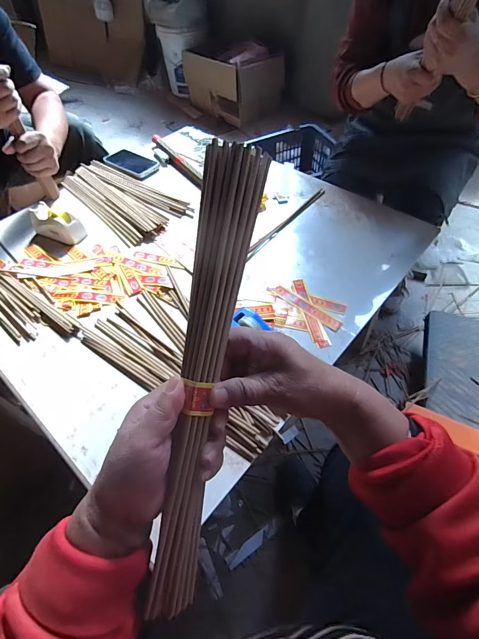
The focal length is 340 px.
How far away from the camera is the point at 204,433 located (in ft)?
0.844

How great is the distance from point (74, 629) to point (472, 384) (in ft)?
3.050

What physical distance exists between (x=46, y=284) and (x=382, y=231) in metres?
0.691

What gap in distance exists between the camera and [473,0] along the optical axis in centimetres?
45.7

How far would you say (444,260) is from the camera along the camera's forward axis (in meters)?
1.217

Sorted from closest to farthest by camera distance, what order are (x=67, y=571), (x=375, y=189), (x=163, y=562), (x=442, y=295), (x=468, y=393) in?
(x=67, y=571) → (x=163, y=562) → (x=468, y=393) → (x=375, y=189) → (x=442, y=295)

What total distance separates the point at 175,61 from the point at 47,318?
6.683 feet

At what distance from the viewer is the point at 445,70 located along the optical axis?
591mm

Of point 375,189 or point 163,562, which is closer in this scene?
point 163,562

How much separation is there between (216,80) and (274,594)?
7.106ft

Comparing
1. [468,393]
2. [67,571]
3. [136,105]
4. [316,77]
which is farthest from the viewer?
[136,105]

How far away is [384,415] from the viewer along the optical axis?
0.893 feet

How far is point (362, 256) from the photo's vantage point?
67.6 cm

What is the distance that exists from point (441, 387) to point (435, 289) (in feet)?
1.451

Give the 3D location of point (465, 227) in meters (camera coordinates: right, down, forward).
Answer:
(0.900, -0.367, 1.356)

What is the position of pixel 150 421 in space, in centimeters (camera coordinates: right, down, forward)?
(-6.4, 7.3, 24.3)

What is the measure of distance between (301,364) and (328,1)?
80.34 inches

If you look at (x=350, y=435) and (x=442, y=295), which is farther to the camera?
(x=442, y=295)

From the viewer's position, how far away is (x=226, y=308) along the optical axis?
25.6 cm

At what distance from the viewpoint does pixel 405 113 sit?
756mm

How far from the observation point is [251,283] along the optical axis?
644 millimetres

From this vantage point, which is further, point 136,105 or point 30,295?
point 136,105

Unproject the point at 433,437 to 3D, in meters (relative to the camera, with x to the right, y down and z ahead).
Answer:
(0.151, 0.092, 0.266)
